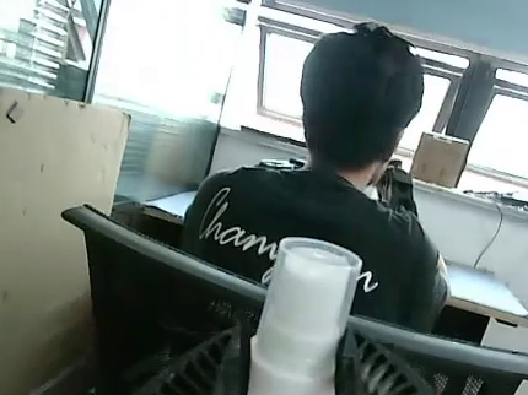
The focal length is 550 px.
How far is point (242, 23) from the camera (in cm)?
183.2
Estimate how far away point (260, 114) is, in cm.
214.9
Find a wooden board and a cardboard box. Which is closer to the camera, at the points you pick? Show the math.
Wooden board: pixel (54, 150), depth ~ 111.8 cm
Cardboard box: pixel (441, 156), depth ~ 194.0 cm
Depths: 111.8 < 194.0
Closer to the camera: wooden board
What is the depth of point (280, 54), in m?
2.092
